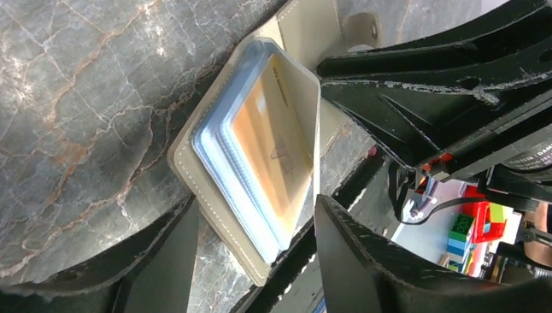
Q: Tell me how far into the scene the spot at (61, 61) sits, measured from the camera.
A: 0.117m
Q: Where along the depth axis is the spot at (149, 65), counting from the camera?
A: 0.143m
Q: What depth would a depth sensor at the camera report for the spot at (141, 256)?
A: 0.084m
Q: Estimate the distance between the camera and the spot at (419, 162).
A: 0.230m
